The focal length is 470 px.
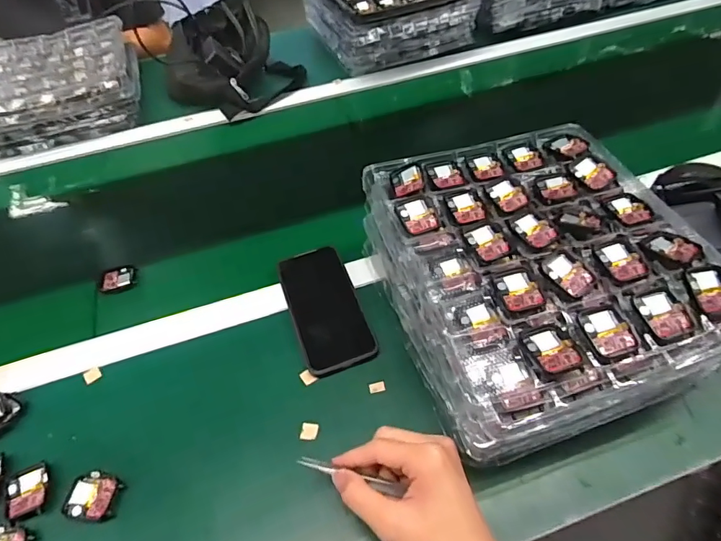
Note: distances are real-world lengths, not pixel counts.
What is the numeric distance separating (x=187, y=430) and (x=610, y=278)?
1.383 feet

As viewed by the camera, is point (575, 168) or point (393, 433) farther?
point (575, 168)

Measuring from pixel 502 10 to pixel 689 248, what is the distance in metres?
0.711

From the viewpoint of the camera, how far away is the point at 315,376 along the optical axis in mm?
501

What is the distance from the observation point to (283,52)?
944 millimetres

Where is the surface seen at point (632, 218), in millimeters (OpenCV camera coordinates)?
(263, -51, 448)

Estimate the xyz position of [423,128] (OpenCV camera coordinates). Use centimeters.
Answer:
(16.9, -38.2, 125.0)

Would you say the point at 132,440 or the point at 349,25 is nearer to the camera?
the point at 132,440

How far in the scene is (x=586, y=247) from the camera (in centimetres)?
42.6

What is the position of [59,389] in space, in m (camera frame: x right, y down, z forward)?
(-0.319, 0.125, 0.512)

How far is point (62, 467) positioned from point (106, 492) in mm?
59

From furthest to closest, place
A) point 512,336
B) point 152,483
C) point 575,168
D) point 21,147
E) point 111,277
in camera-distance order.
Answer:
point 21,147, point 111,277, point 575,168, point 152,483, point 512,336

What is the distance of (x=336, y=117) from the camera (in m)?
0.919

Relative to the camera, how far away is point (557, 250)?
42.0cm

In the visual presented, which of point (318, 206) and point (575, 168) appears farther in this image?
point (318, 206)

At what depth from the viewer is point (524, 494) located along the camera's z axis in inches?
16.26

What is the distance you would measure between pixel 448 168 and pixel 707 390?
33.6 cm

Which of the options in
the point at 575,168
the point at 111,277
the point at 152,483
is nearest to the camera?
the point at 152,483

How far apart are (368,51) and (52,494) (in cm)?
79.4

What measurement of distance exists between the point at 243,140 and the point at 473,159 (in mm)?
502

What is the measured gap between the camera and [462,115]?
1.183 metres

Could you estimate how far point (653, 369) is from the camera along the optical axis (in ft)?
1.211

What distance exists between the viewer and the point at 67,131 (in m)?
0.821
